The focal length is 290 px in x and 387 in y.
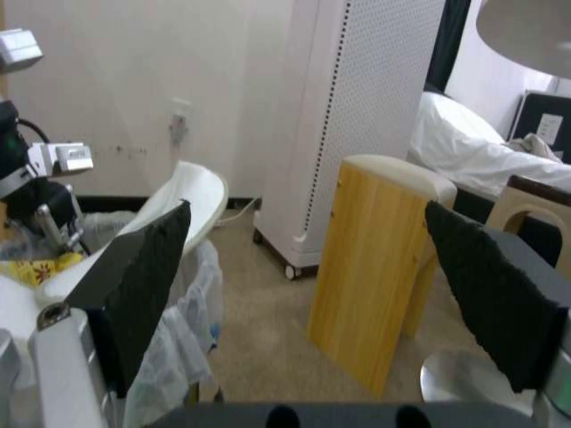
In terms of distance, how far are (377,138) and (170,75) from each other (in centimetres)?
83.8

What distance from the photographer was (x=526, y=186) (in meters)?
1.11

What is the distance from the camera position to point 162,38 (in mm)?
1103

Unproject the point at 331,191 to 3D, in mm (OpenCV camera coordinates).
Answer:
(159, -58, 1032)

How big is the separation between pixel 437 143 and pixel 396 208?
1.41 m

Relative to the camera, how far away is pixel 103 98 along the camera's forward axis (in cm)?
105.7

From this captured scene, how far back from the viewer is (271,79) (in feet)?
4.67

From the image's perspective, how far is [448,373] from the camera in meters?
0.82

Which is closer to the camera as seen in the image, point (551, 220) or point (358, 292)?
point (358, 292)

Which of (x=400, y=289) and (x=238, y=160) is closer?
(x=400, y=289)

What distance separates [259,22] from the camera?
131.0 centimetres

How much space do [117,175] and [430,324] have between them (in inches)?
50.22

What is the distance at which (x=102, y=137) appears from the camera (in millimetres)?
1089

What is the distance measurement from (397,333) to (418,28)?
829mm

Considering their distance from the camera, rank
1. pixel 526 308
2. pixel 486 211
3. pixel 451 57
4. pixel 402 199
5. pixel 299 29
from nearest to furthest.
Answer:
pixel 526 308
pixel 402 199
pixel 299 29
pixel 486 211
pixel 451 57

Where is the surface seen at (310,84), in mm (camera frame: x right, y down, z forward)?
(81, -322, 958)

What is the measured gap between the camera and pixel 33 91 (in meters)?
0.94

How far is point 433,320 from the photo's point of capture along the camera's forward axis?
3.500ft

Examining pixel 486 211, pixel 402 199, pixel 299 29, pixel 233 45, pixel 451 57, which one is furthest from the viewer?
pixel 451 57

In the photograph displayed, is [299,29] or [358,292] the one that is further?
[299,29]

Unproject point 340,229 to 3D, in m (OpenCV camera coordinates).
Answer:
(0.137, 0.031, 0.732)

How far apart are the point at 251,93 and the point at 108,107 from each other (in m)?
0.60

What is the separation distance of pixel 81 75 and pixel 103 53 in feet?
0.31
